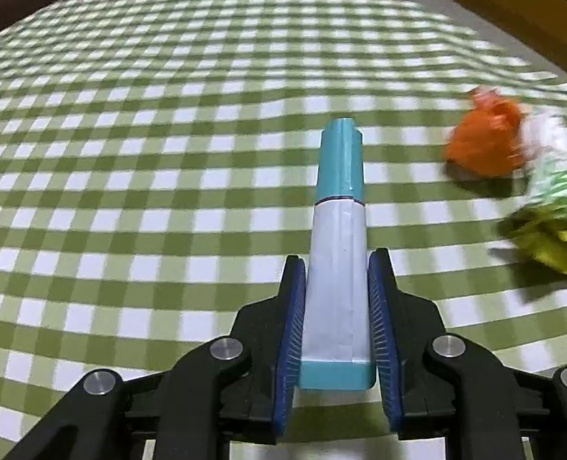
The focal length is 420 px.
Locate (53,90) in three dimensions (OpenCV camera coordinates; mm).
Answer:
(-186, -101, 284)

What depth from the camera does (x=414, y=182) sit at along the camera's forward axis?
0.708 ft

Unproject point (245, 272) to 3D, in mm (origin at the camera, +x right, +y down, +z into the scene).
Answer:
(-17, 19, 187)

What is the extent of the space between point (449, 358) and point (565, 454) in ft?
0.10

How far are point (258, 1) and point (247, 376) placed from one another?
42.1 centimetres

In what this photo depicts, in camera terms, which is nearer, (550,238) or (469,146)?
(550,238)

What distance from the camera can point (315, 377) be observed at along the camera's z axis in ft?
0.35

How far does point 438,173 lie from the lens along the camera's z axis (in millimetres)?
219

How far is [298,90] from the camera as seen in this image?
0.855ft

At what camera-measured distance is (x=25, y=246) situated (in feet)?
0.64

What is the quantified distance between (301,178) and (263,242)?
4.5 centimetres

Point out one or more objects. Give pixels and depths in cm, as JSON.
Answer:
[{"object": "green checked table", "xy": [57, 184], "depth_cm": 22.3}, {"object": "teal cap", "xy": [340, 163], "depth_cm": 13.8}]

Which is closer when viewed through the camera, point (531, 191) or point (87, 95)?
point (531, 191)

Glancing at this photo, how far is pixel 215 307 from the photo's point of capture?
0.18 meters

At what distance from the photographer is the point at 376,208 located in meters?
0.21

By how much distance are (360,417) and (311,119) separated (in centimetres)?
17.0

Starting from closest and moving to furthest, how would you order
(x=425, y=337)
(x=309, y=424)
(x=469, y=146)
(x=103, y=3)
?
(x=425, y=337)
(x=309, y=424)
(x=469, y=146)
(x=103, y=3)

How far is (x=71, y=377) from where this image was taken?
6.14 inches
